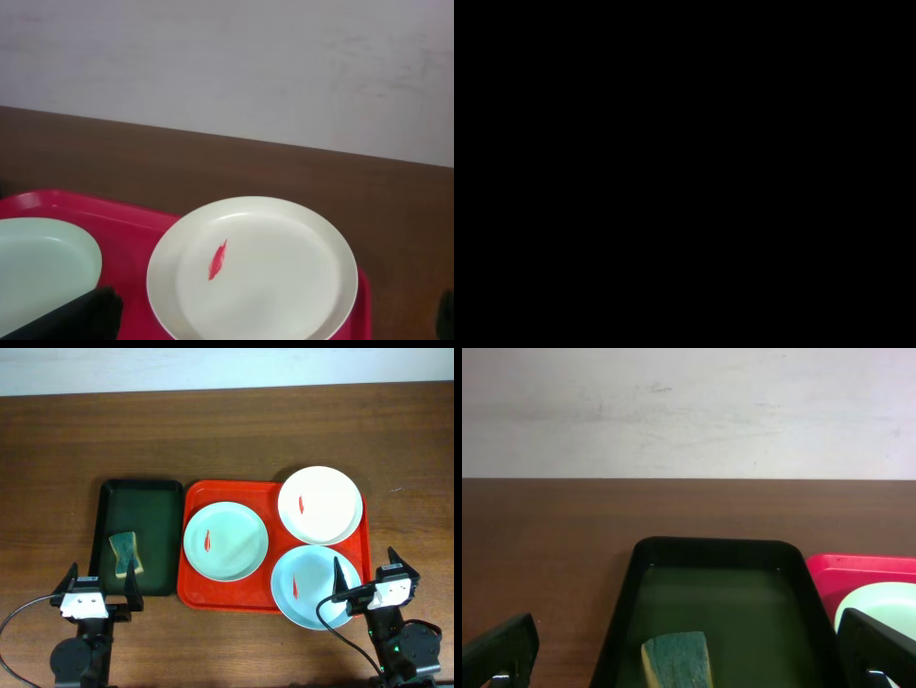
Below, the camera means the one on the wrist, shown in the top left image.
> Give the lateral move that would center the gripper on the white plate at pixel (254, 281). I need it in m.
left by 0.022 meters
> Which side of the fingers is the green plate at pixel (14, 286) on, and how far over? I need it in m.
left by 0.232 meters
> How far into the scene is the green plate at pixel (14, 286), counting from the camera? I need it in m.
0.289 meters
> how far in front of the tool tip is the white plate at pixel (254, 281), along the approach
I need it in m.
0.173 meters
